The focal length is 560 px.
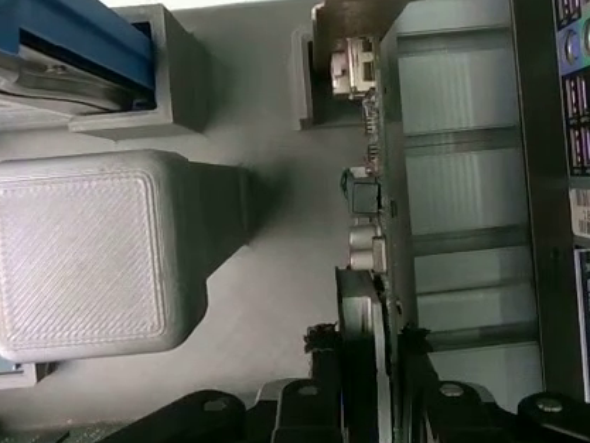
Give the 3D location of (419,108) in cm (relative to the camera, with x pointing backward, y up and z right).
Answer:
(-21.6, 4.5, 4.9)

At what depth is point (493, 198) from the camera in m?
0.22

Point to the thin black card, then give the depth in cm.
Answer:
[369, 293], 14.5 cm

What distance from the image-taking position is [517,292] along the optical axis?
0.719 feet

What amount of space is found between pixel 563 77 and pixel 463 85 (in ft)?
0.12

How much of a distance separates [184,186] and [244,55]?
0.467 ft

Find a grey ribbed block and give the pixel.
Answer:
(95, 249)

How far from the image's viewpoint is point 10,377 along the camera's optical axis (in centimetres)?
21.6

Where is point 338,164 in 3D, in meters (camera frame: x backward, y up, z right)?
(-0.215, 0.022, 0.017)

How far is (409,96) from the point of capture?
0.708 feet

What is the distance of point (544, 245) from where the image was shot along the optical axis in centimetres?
20.3

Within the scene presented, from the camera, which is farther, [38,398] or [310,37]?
[38,398]

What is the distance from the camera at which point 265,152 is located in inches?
8.53

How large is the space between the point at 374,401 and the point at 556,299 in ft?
0.34

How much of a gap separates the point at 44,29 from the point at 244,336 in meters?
0.14

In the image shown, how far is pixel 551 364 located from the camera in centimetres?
20.8

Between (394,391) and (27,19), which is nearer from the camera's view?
(27,19)

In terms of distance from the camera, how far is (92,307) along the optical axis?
0.260 feet

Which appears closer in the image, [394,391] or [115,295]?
[115,295]
